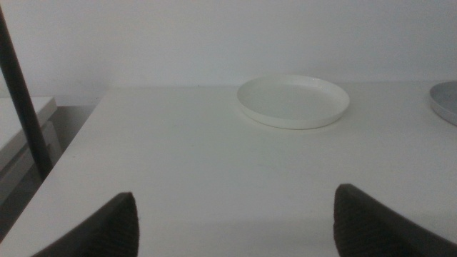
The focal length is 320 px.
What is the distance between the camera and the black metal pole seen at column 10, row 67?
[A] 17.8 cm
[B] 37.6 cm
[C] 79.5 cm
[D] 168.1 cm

B

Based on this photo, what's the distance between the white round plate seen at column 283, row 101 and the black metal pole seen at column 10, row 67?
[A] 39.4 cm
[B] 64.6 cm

A

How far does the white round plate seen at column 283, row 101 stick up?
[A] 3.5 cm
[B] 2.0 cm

B

